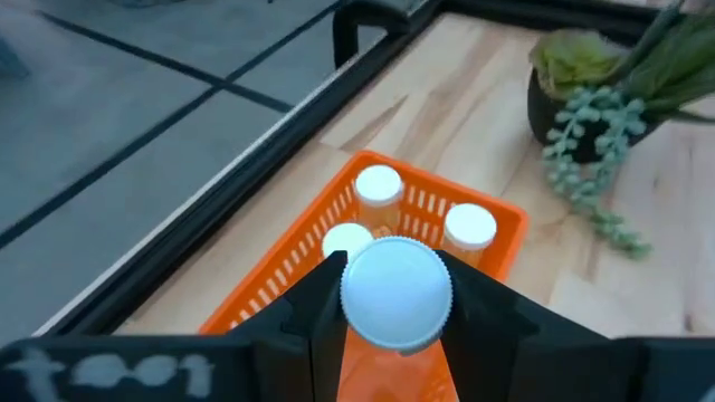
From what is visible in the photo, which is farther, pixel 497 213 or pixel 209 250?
pixel 209 250

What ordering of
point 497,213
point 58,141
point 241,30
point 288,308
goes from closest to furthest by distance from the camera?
point 288,308, point 497,213, point 58,141, point 241,30

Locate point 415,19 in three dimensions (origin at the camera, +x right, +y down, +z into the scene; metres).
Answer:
(0.066, -0.222, 0.431)

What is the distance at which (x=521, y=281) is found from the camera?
0.234m

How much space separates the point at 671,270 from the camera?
234mm

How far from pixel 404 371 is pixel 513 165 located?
0.622 ft

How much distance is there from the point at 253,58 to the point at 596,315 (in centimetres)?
209.3

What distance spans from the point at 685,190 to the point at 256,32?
7.608 feet

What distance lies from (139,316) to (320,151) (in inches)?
7.24

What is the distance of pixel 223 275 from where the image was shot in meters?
0.247

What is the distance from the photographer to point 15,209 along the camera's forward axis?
4.471 ft

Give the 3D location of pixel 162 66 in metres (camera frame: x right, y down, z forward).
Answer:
(-1.087, -0.761, 1.973)

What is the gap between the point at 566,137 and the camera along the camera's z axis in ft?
0.854

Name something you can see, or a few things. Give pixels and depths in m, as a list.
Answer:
- pill bottle (396, 293): 0.084 m
- basket (293, 259): 0.204 m

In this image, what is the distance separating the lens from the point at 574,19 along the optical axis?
1.364 ft

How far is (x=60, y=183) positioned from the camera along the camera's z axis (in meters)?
1.438

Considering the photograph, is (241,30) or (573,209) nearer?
(573,209)

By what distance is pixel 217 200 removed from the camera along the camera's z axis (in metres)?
0.271
